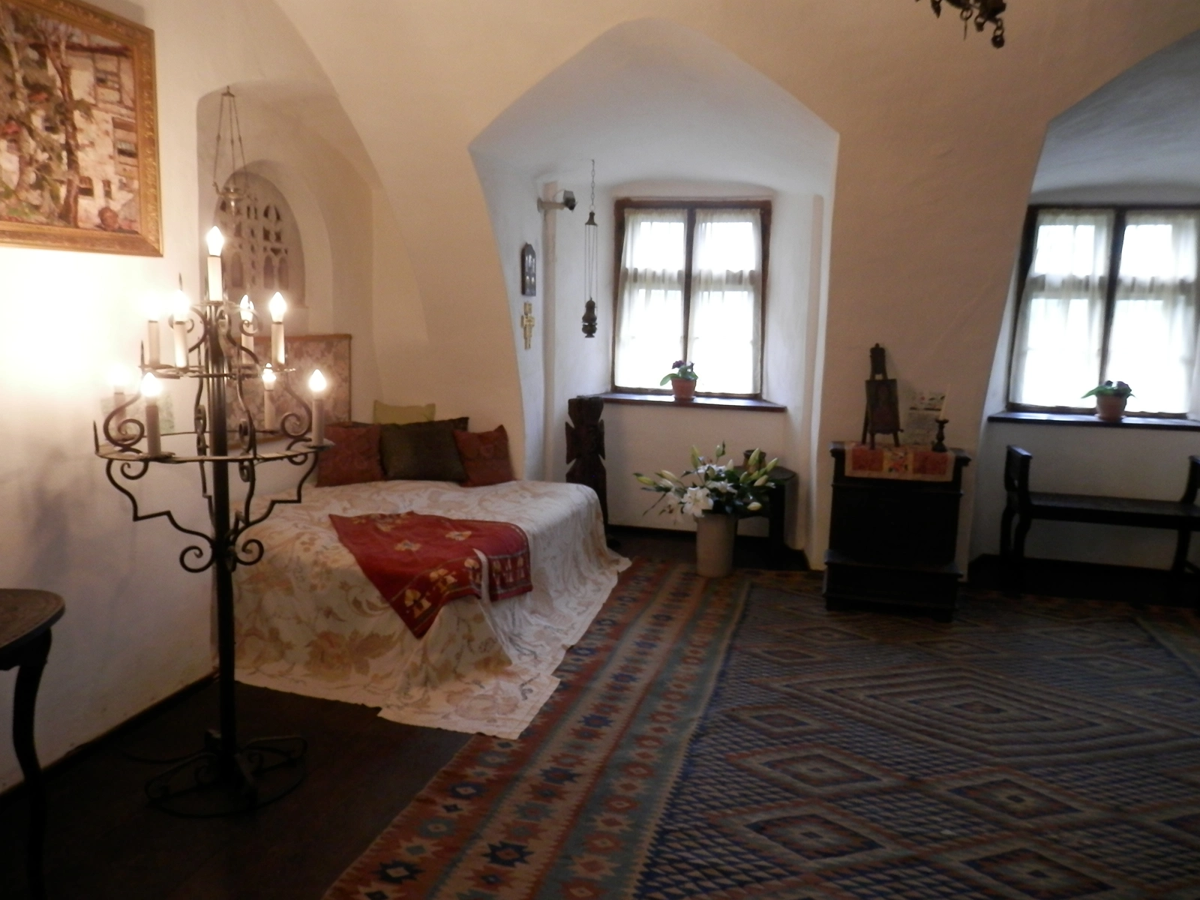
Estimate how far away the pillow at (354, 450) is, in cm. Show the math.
Edge pixels: (316, 476), (384, 476)
Actual span: about 40.1 cm
Apparent span = 384 - 316 = 68 px
Focal length: about 870 px
Depth = focal length * actual span / apparent span = 870 * 40.1 / 68 = 513.0 cm
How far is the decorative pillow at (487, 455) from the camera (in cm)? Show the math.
Edge pixels: (480, 432), (488, 485)
Actual span: about 32.1 cm
Apparent span = sqrt((488 - 480)^2 + (485 - 432)^2) = 54 px
Depth = focal length * actual span / apparent span = 870 * 32.1 / 54 = 517.2 cm
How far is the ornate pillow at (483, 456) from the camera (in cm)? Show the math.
Edge pixels: (480, 432), (488, 485)
Actual span: about 32.1 cm
Apparent span = sqrt((488 - 480)^2 + (485 - 432)^2) = 54 px
Depth = focal length * actual span / apparent span = 870 * 32.1 / 54 = 517.2 cm
